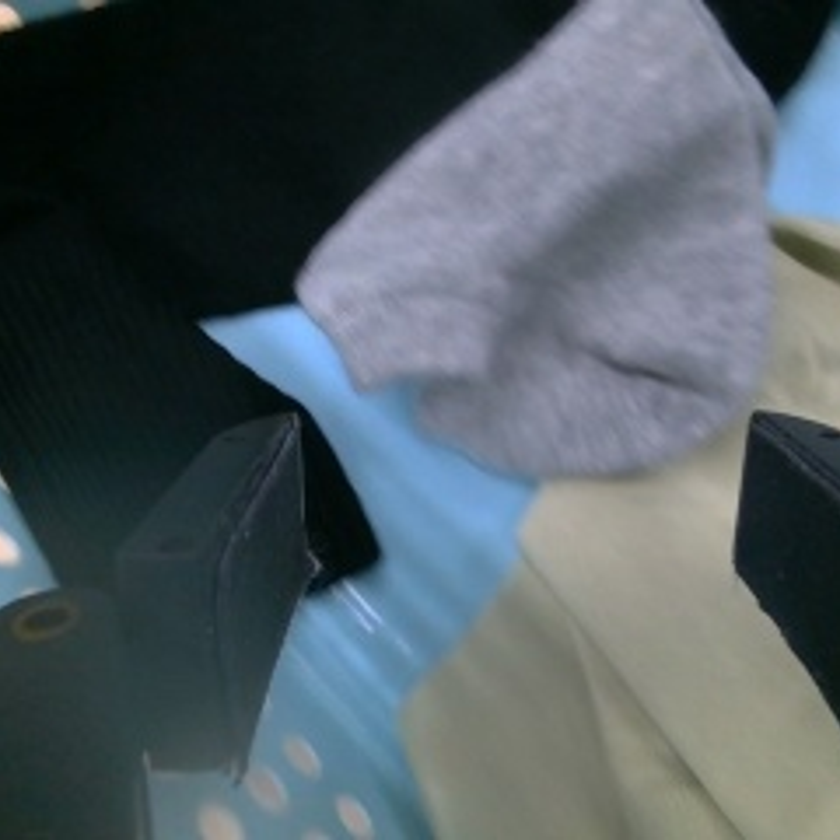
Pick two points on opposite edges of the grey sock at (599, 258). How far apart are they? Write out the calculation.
Real size ≈ 8.4 cm
Edge pixels: (422, 412), (772, 110)
Apparent size = sqrt((772 - 422)^2 + (412 - 110)^2) = 462 px
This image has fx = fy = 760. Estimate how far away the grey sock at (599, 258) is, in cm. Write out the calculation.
Distance from the camera = focal length * real size / apparent size = 760 * 8.4 / 462 = 13.8 cm
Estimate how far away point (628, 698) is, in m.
0.14
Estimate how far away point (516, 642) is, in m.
0.16
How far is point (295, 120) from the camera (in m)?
0.17
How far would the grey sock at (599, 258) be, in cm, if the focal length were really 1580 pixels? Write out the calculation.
Distance from the camera = focal length * real size / apparent size = 1580 * 8.4 / 462 = 28.7 cm
